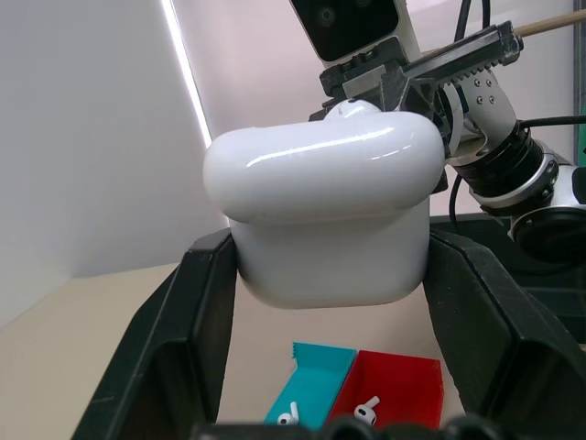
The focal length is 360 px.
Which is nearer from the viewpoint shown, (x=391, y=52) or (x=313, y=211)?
(x=313, y=211)

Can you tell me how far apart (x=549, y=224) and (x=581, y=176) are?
44 millimetres

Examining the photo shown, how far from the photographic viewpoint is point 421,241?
8.7 cm

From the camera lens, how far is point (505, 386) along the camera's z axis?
6.3 cm

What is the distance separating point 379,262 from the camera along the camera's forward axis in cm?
8.8

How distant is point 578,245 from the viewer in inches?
11.03

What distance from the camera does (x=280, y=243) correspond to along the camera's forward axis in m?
0.089

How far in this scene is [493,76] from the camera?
237 millimetres

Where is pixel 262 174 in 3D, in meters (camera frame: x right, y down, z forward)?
(-0.006, -0.010, 0.072)

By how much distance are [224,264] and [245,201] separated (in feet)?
0.063

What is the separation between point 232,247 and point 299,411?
26.6 cm

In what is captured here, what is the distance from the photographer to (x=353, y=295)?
0.093m

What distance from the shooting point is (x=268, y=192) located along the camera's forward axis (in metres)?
0.073

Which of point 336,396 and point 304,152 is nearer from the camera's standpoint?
point 304,152

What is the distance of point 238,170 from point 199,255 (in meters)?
0.021

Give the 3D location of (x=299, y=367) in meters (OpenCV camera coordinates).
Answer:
(0.008, 0.144, 0.360)

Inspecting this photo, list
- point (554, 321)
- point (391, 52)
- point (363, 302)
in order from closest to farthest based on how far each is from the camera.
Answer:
1. point (554, 321)
2. point (363, 302)
3. point (391, 52)

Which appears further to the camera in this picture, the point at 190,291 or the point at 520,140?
the point at 520,140

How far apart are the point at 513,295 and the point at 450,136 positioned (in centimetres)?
11.1

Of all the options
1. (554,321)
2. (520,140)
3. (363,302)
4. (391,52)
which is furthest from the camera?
(520,140)

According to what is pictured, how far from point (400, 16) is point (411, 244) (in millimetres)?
122

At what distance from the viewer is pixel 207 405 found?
0.069m

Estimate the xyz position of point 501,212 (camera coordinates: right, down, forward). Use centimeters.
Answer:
(17.5, -0.9, 29.7)
